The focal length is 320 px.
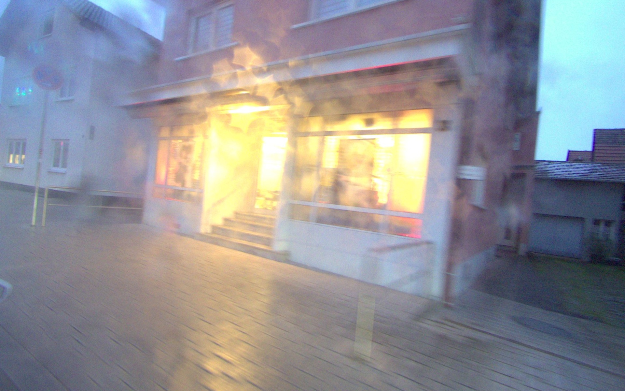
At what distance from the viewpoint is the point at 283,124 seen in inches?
303

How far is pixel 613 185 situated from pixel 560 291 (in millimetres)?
10750

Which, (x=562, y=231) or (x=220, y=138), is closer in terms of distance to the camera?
(x=220, y=138)

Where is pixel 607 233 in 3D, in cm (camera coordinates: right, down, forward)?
(1447, 137, 1584)

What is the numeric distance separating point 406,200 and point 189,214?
5.75 metres

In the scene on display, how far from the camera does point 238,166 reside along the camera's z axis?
27.5ft

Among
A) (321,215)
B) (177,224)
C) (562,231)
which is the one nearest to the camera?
(321,215)

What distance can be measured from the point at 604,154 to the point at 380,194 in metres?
24.8

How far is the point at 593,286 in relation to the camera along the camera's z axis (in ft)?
31.8

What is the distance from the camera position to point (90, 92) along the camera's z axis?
470 inches

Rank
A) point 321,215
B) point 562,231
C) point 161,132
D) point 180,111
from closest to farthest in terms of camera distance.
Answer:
point 321,215, point 180,111, point 161,132, point 562,231

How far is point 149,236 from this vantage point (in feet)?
25.6

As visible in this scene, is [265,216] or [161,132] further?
[161,132]

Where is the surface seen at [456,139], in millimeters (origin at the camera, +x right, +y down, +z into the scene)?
(2173, -952, 4910)

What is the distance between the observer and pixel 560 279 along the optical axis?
35.4 ft

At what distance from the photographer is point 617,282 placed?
10.8 m

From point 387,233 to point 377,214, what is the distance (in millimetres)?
349

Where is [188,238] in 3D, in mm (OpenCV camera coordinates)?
(-3105, 829, 7947)

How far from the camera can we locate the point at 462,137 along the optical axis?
5.30 meters

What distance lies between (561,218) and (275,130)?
16378 millimetres

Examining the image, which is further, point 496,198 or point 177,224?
point 496,198

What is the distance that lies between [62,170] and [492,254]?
16832 millimetres

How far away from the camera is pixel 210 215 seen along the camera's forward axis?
786cm
